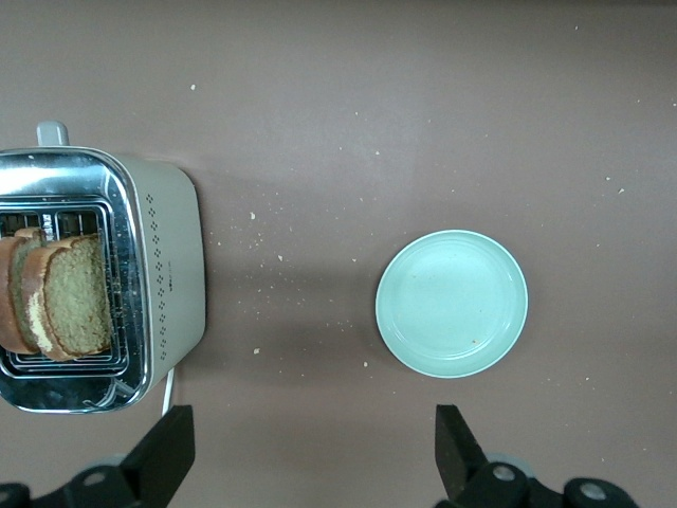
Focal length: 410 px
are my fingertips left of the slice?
nope
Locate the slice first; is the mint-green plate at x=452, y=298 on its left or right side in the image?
right
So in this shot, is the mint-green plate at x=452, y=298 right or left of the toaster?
right
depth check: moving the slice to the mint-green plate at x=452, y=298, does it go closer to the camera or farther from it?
farther
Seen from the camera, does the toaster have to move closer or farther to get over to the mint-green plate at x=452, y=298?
farther
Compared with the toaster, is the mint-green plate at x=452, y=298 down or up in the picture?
down
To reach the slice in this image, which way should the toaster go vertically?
down
